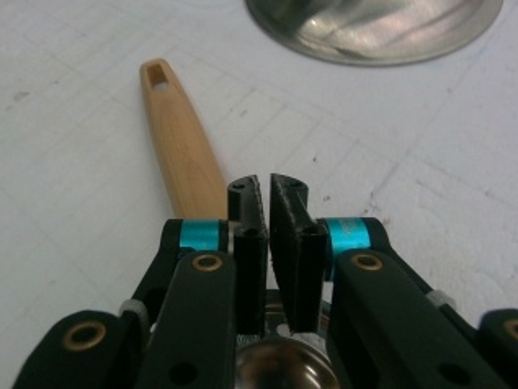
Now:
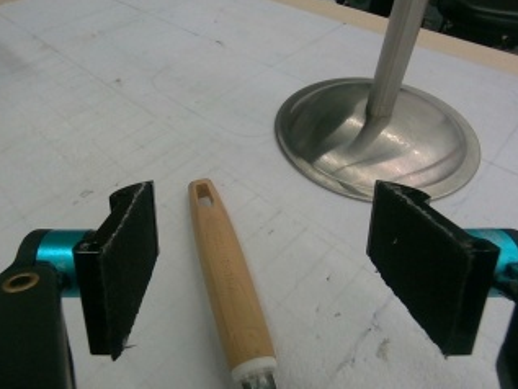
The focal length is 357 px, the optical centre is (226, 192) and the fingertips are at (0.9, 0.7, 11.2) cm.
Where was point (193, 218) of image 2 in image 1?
[146, 104]
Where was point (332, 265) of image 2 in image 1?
[319, 143]
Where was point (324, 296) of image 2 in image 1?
[310, 180]
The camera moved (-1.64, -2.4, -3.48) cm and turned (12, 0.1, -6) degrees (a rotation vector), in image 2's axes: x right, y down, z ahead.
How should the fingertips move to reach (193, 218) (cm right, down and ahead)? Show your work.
Match in image 1: (146, 104)
Lens distortion: small
Without the rotation = (146, 104) rotated by (-12, -0.1, 6) degrees = (153, 173)
Disparity in y = 173 − 218 = -45 px
Pixels from centre = 173 − 192 = -19 px
Depth = (focal length × move down − pixels from centre × move ahead) / disparity = (357 × (-2.4) − (-19) × (-3.48)) / (-45) = (-856.8 − 66.12) / (-45) = -922.92 / (-45) = 20.5 cm
Right of the camera = (x − centre x) × depth / focal length = (193 − 226) × 20.5 / 357 = -1.9 cm
Down from the camera = (y − centre y) × depth / focal length = (218 − 192) × 20.5 / 357 = 1.5 cm
From the fingertips = (right, down, depth) − fingertips = (-1.9, 1.5, 20.5) − (0.9, 0.7, 11.2) = (-2.8, 0.8, 9.3) cm
Is that point where the fingertips would close? no
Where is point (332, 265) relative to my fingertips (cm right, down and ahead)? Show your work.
Match in image 1: (319, 143)
Lens distortion: small
Without the rotation = (319, 143) rotated by (-12, -0.1, 6) degrees = (319, 228)
Disparity in y = 228 − 265 = -37 px
Pixels from centre = 228 − 192 = 36 px
Depth = (focal length × move down − pixels from centre × move ahead) / disparity = (357 × (-2.4) − 36 × (-3.48)) / (-37) = (-856.8 − (-125.28)) / (-37) = -731.52 / (-37) = 19.8 cm
Right of the camera = (x − centre x) × depth / focal length = (332 − 226) × 19.8 / 357 = 5.9 cm
Down from the camera = (y − centre y) × depth / focal length = (265 − 192) × 19.8 / 357 = 4.0 cm
From the fingertips = (right, down, depth) − fingertips = (5.9, 4.0, 19.8) − (0.9, 0.7, 11.2) = (5.0, 3.3, 8.6) cm
Is that point where the fingertips would close? no
